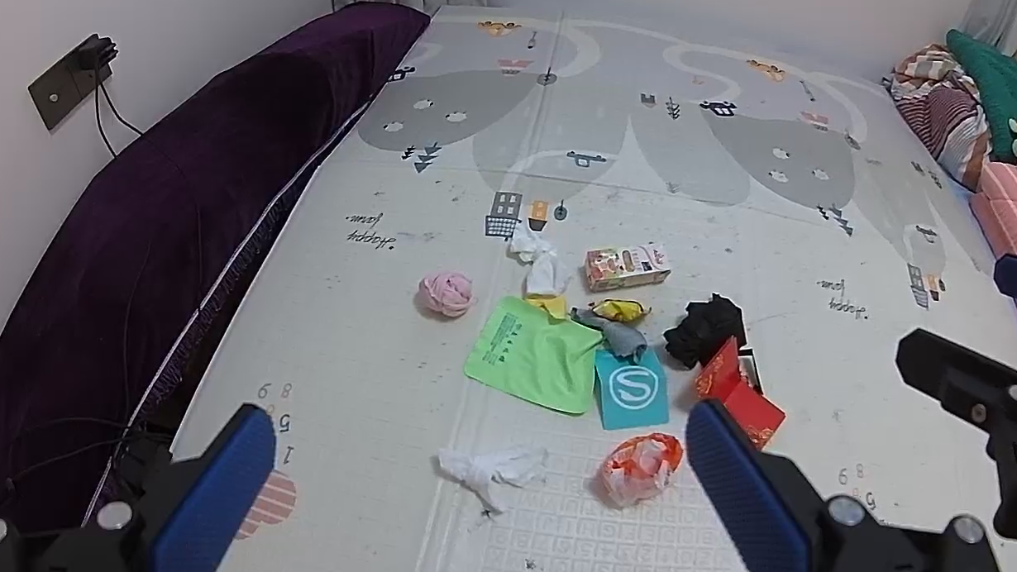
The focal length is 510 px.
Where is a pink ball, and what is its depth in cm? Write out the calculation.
Pixel: (447, 294)
Endpoints: (416, 295), (472, 295)
Apparent size = 472 - 416 = 56 px
Actual size: about 7.7 cm
Distance from the camera = focal length * actual size / apparent size = 510 * 7.7 / 56 = 70.1 cm
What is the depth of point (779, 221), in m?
0.82
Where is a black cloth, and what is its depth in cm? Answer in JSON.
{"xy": [704, 327], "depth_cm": 62.1}
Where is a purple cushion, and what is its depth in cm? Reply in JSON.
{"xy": [188, 241], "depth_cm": 66.0}
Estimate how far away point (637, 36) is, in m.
1.32
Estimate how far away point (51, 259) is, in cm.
58.8
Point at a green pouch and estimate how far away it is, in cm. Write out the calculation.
Pixel: (531, 353)
Endpoints: (481, 332), (593, 379)
Apparent size = sqrt((593 - 481)^2 + (379 - 332)^2) = 121 px
Actual size: about 16.4 cm
Distance from the camera = focal length * actual size / apparent size = 510 * 16.4 / 121 = 69.1 cm
